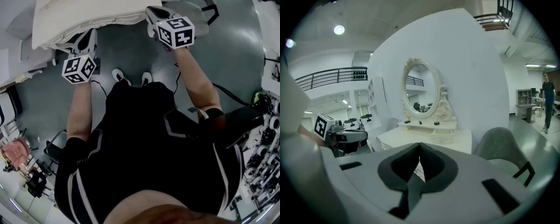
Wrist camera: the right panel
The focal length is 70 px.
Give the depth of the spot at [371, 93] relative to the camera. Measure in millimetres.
1459 millimetres
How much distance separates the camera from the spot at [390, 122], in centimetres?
133.4 centimetres
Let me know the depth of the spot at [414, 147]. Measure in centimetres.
9.1 centimetres
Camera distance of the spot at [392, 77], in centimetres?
106.5 centimetres
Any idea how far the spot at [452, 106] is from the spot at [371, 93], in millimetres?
1842 millimetres
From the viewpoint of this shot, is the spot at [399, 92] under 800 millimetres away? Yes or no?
no
